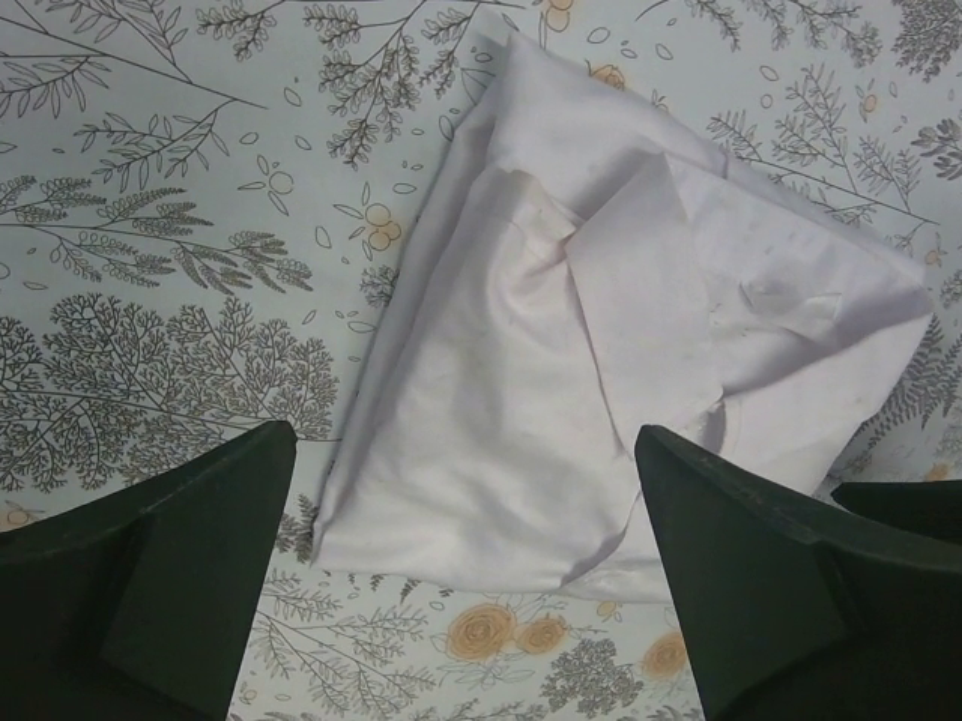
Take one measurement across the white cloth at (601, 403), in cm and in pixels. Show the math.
True size: about 22.4 cm
Endpoints: (505, 591), (727, 159)
Apparent size = sqrt((727 - 505)^2 + (591 - 159)^2) = 486 px
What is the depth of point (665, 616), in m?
0.37
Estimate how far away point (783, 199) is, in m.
0.28
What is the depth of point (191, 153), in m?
0.20
